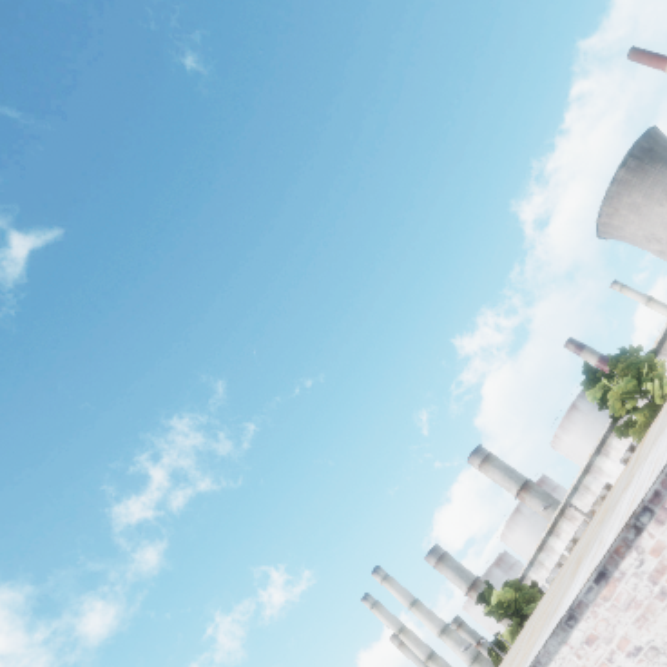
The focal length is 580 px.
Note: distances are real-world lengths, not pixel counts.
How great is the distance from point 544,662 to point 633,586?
7.46ft

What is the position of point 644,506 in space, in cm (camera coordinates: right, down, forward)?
(404, 225, 682)

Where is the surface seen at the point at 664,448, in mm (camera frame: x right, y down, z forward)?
(4604, 1606, 7338)

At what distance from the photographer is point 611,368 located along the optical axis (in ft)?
76.2

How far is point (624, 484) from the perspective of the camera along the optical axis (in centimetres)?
1017

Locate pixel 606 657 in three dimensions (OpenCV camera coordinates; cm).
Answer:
(398, 472, 757)

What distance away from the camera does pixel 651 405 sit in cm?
2087

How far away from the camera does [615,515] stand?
856cm

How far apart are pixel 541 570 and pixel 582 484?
966 centimetres

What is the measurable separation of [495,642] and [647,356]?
5595 centimetres

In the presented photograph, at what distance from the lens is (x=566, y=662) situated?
8.06 meters

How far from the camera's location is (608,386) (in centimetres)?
2400

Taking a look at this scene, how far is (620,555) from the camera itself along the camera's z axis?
7160 mm

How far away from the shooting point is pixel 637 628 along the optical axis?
7.17 m

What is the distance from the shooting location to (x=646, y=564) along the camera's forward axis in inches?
273

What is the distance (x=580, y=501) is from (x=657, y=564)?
40699 mm
